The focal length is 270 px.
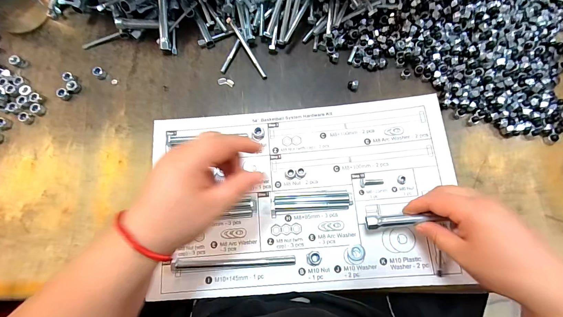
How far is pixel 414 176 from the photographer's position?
34.7 cm

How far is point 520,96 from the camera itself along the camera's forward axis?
0.363 metres

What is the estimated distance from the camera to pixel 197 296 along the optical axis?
325 millimetres

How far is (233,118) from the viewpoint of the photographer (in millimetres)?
387

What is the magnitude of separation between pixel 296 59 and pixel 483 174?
1.012 ft

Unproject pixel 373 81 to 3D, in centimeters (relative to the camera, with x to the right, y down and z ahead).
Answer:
(13.6, -11.4, 39.8)

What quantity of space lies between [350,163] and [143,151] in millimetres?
291

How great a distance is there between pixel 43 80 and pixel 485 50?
0.650 metres

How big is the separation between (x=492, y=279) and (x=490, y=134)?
9.08 inches

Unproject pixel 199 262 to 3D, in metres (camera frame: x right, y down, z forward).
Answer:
(-0.103, 0.132, 0.339)

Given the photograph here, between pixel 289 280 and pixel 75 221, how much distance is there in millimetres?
299

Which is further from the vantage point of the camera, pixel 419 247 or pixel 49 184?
pixel 49 184

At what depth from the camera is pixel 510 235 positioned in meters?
0.223

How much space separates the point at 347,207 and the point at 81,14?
0.519m

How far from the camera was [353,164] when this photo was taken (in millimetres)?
360

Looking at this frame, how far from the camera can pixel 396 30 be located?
0.390 m

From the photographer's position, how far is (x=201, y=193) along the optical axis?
0.717 feet

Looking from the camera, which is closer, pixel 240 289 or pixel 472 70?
pixel 240 289

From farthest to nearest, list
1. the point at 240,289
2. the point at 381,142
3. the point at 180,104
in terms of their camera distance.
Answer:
the point at 180,104 > the point at 381,142 > the point at 240,289

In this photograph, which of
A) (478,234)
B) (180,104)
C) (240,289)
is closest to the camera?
(478,234)

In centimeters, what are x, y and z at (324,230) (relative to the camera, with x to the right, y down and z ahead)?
(5.5, 9.2, 34.3)

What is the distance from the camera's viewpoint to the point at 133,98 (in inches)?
15.90

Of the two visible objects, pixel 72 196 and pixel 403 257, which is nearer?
pixel 403 257
